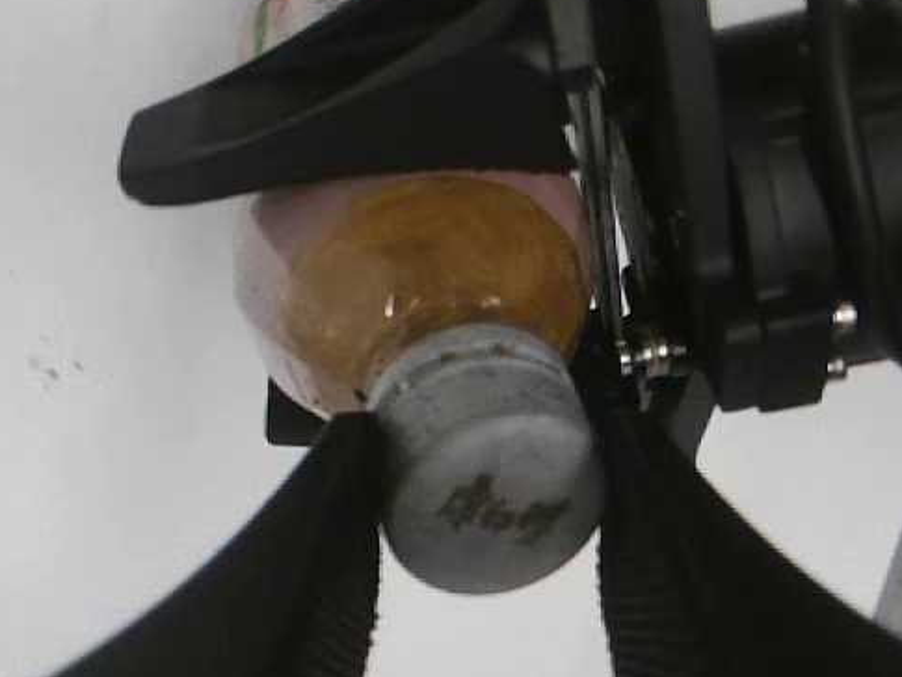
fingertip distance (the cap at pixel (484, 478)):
0.017 m
